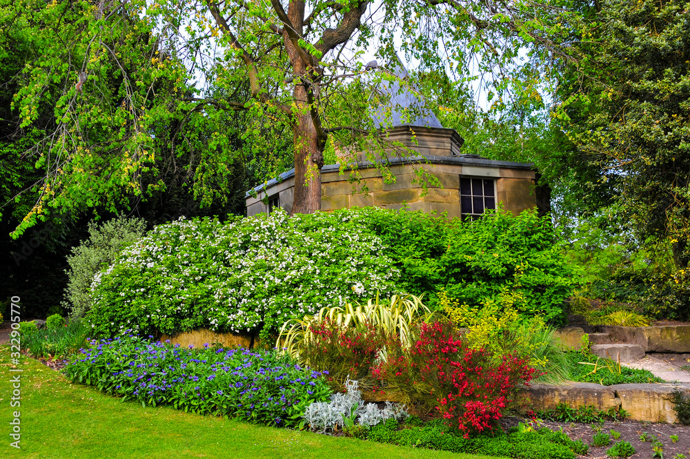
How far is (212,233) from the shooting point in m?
7.96

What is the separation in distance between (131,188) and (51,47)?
154 inches

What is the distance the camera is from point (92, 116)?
28.5ft

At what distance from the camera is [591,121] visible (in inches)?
336

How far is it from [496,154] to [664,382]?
56.0 feet

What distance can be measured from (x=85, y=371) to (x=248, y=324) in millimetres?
1942

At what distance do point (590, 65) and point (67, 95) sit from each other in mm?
9174

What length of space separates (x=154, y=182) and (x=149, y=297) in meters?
10.4

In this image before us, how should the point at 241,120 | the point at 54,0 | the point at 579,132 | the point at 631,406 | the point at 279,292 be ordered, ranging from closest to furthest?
1. the point at 631,406
2. the point at 279,292
3. the point at 54,0
4. the point at 579,132
5. the point at 241,120

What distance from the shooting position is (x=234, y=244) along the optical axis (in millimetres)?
7488

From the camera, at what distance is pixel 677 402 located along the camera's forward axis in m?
4.95

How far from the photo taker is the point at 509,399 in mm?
4664

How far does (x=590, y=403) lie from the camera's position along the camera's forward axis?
511cm

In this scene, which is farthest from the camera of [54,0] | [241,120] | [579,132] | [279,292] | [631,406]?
[241,120]

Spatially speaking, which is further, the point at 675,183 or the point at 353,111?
the point at 353,111

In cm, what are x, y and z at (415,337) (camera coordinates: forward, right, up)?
(532, 78, -119)

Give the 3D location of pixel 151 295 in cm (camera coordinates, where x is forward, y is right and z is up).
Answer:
(690, -275, -94)

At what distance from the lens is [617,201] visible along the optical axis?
8289 mm

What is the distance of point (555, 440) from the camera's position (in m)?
4.38

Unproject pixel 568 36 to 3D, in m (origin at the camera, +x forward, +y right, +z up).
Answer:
(11.30, 5.22, 4.49)

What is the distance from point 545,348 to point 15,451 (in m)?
5.64

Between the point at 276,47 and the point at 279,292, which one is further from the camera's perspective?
the point at 276,47

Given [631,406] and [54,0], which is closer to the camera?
[631,406]
